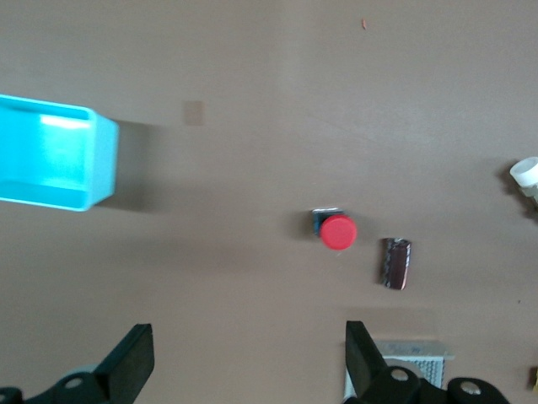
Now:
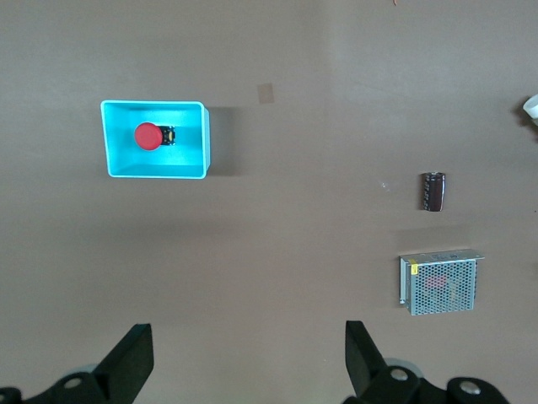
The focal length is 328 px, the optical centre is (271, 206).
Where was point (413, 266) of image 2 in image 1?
hidden
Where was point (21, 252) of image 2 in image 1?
out of view
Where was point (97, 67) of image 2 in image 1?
out of view
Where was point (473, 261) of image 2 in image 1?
[440, 360]
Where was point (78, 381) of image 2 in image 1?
on the gripper
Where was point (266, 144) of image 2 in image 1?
[188, 177]
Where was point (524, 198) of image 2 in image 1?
[506, 284]
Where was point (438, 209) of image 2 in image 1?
[399, 286]
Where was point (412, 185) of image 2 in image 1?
[370, 252]
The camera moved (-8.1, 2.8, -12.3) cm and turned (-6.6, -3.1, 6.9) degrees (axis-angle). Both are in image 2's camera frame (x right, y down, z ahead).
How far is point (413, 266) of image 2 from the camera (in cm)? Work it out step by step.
Same point in image 1: hidden, so can't triangulate
Depth: about 54.5 cm
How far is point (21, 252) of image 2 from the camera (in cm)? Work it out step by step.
Same point in image 1: out of view, so can't triangulate
Depth: about 57.5 cm
